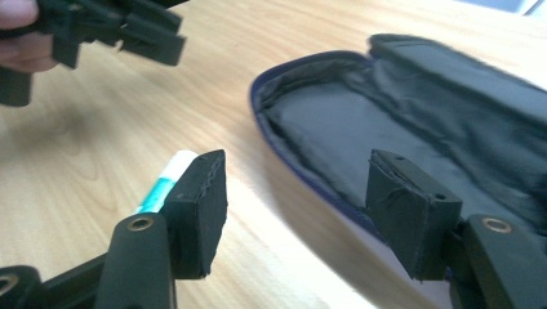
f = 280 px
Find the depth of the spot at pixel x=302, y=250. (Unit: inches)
approximately 6.7 in
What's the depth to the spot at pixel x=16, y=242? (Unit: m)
approximately 0.185 m
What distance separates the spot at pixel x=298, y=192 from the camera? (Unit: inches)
approximately 7.8 in
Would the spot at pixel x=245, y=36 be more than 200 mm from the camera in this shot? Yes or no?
yes
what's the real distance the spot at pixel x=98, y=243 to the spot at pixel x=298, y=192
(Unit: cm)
approximately 13.6 cm
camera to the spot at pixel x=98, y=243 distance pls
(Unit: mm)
approximately 181 mm
